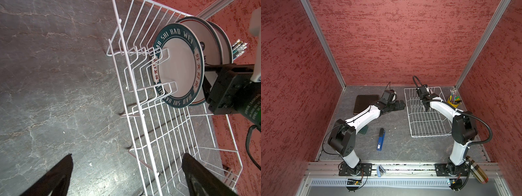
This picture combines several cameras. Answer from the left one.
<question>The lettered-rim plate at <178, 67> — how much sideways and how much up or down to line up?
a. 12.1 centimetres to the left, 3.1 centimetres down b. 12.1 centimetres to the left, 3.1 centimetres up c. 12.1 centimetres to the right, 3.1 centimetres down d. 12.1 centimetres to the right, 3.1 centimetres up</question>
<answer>d</answer>
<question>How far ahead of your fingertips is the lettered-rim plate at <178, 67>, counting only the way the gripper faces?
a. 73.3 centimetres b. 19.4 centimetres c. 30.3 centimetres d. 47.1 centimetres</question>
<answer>b</answer>
